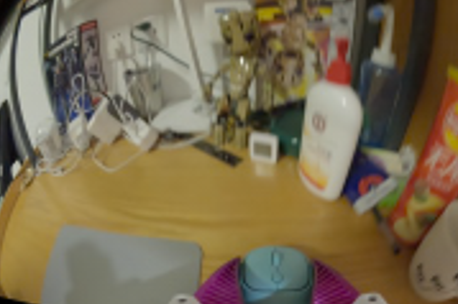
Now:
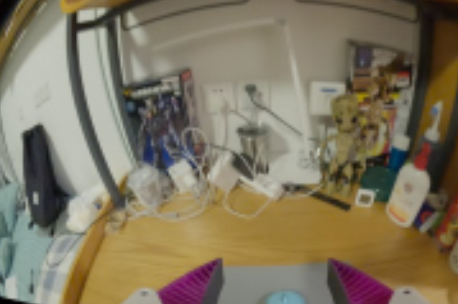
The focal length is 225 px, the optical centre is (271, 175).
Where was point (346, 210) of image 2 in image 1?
[233, 166]
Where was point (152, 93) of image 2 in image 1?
[60, 49]
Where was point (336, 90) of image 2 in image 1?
[235, 9]
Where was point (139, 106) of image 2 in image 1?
[52, 64]
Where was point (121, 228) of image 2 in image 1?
[28, 185]
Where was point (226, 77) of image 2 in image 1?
[124, 20]
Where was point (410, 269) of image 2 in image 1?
hidden
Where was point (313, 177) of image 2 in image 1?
[203, 123]
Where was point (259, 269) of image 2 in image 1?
[90, 234]
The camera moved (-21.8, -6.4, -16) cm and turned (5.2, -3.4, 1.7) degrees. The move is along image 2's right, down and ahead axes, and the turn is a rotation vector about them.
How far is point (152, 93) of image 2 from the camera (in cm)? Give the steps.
In image 1: (60, 49)
Lens distortion: too large to triangulate
Estimated depth ≈ 48.3 cm
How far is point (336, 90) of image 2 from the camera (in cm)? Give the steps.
In image 1: (235, 9)
Lens distortion: too large to triangulate
Estimated depth ≈ 52.1 cm
